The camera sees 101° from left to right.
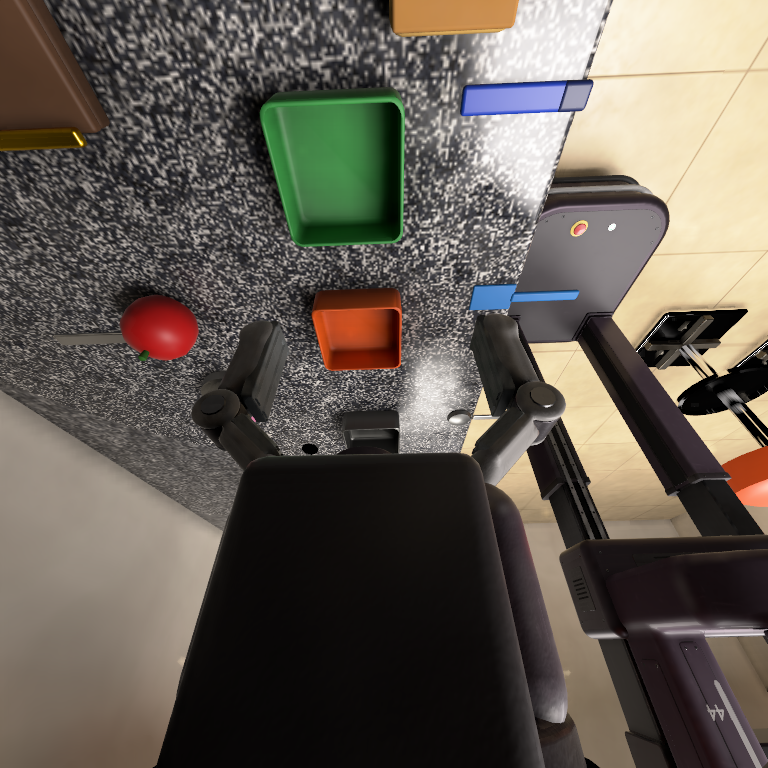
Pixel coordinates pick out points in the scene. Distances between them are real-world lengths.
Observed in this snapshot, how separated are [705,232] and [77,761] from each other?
7.708 feet

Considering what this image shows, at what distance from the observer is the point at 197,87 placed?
23.3 centimetres

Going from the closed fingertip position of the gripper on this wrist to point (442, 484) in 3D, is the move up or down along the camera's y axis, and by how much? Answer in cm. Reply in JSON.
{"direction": "down", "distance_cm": 3.2}

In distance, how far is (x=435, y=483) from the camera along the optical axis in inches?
1.50

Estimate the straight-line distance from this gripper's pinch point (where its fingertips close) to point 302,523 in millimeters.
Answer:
90

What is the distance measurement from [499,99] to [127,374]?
566 millimetres

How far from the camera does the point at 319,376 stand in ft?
1.601

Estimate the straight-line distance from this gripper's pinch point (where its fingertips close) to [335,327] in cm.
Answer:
30.2

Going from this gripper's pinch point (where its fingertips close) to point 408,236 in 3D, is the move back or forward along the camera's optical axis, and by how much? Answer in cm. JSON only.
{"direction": "forward", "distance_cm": 20.3}

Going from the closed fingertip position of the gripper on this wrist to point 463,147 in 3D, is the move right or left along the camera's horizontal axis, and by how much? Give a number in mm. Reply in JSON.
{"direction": "right", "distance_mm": 69}

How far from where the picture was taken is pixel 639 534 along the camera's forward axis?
4.207 m

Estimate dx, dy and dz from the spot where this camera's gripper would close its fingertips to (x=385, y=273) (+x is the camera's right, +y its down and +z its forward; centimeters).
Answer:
(0.4, -10.4, 23.5)

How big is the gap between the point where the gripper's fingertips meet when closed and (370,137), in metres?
0.227

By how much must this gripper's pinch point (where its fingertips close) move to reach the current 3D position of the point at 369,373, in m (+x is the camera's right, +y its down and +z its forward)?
(-0.020, 0.003, 0.366)

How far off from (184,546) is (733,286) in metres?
2.414

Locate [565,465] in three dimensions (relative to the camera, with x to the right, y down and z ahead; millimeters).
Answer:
(474, 213, 825)

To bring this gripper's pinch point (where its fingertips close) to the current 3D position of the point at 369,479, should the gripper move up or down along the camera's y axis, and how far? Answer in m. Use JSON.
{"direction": "down", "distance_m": 0.031}

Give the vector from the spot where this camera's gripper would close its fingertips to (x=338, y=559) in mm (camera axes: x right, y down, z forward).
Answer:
(-3, 38, -85)

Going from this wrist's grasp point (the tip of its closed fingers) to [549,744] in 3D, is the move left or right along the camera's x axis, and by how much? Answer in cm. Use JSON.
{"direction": "right", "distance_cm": 2.2}

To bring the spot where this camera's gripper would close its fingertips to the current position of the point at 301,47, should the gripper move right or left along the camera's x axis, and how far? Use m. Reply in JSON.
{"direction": "left", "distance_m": 0.055}
